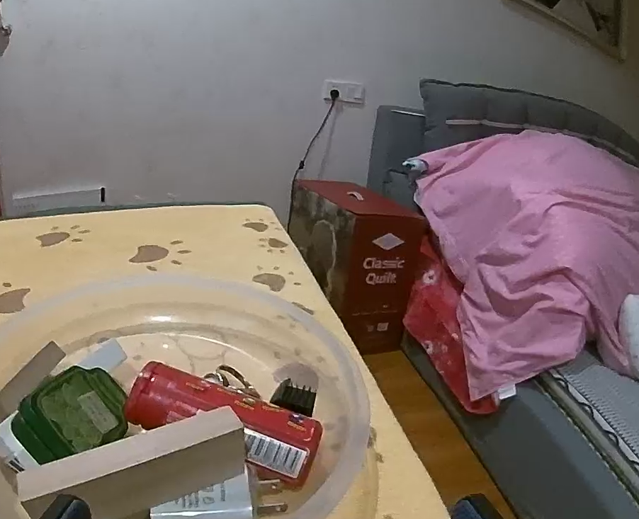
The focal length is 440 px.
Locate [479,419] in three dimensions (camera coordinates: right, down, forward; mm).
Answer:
(465, 429, 1129)

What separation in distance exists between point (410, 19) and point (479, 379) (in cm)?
148.7

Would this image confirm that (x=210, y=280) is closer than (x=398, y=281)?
Yes

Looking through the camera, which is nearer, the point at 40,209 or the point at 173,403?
the point at 173,403

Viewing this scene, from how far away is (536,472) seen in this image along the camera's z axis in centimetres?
89.4

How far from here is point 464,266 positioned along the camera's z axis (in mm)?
1274

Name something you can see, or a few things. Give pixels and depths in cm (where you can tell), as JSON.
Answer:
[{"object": "red can", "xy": [182, 396], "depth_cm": 18.2}, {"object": "green keychain case", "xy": [70, 415], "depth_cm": 15.1}, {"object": "white charger", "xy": [208, 510], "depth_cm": 14.6}, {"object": "wooden block", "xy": [137, 464], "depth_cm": 13.1}, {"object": "clear plastic bowl", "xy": [343, 383]}]

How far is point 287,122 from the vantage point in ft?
5.646

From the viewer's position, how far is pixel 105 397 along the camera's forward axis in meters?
0.181

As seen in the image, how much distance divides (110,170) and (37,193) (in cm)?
32.5

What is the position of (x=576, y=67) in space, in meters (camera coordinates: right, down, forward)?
(1.394, -1.146, 1.949)

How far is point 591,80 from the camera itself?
6.580 ft

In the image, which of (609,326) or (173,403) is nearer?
(173,403)

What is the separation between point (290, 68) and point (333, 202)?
634 millimetres

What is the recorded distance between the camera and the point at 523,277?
1039mm

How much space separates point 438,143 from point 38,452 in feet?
5.713

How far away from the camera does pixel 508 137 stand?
1615mm

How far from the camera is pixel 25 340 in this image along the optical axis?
23.4 cm
